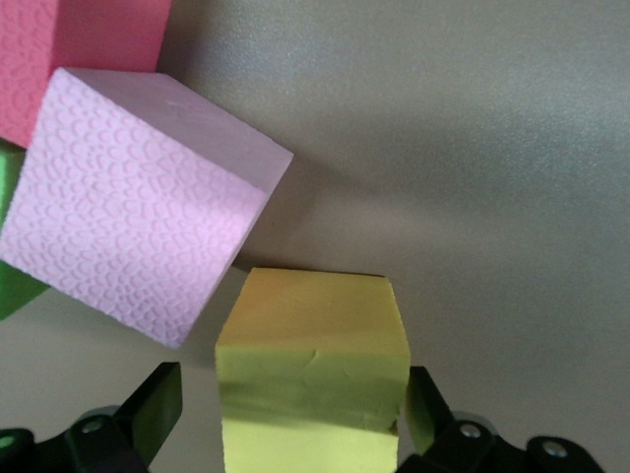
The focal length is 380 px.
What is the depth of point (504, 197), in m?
0.16
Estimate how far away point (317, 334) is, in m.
0.13
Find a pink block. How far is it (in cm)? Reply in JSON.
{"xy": [145, 187], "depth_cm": 10.0}
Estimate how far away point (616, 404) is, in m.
0.19
